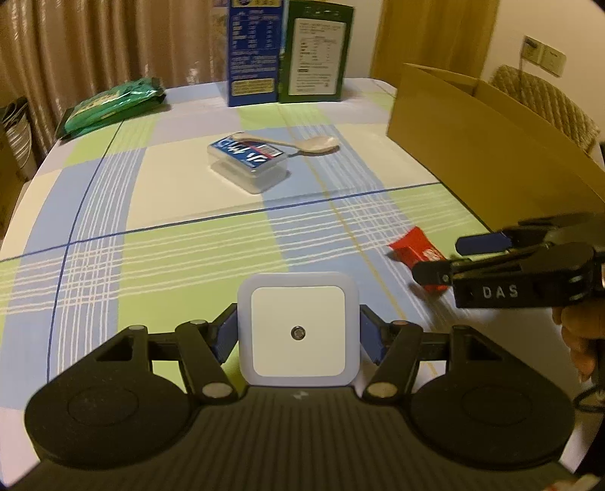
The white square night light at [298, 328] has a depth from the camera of 131 mm.
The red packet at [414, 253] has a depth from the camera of 226 mm.
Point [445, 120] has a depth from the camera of 302 mm.
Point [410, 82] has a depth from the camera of 332 mm.
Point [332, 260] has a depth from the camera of 245 mm.
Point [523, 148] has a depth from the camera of 214 mm.
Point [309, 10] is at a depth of 344 mm.
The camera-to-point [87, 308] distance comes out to 182 mm.
